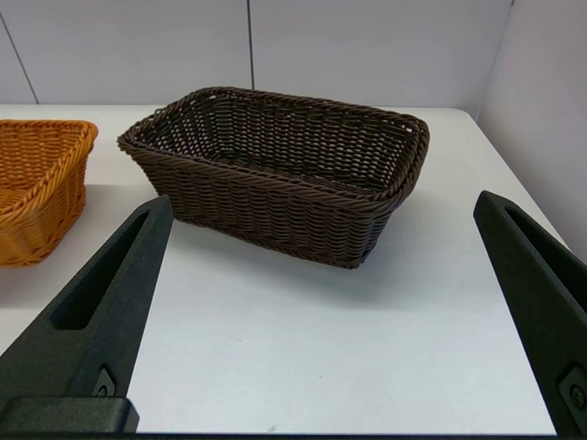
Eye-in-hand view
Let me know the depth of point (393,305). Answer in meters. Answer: 0.346 meters.
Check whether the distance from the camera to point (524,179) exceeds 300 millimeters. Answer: Yes.
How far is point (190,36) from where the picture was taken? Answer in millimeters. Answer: 616 millimeters.
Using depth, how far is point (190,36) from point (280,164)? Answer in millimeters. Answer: 279 millimeters.
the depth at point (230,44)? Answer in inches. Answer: 24.5 inches.
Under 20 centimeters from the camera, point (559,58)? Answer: No.
